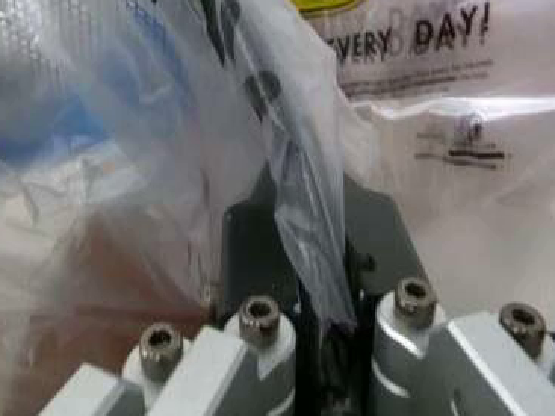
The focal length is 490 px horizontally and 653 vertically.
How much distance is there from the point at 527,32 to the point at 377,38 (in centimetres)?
9.9

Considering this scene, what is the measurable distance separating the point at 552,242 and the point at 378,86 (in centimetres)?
18.2

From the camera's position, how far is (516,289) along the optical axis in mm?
457

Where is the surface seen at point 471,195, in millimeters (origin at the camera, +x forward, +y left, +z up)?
(369, -141, 7)

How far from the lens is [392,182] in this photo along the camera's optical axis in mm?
412

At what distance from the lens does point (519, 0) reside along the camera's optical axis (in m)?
0.296

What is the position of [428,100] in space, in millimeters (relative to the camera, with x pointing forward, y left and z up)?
(357, -108, 58)

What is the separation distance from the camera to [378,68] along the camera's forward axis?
0.373m

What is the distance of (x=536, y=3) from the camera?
11.47 inches

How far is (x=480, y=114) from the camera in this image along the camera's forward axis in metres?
0.337

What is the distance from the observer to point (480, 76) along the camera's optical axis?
1.076ft

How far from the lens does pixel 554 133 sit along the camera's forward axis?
12.34 inches

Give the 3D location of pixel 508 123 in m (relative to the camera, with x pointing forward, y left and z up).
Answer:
(0.327, -0.150, 0.042)

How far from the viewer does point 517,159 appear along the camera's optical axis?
0.333 m
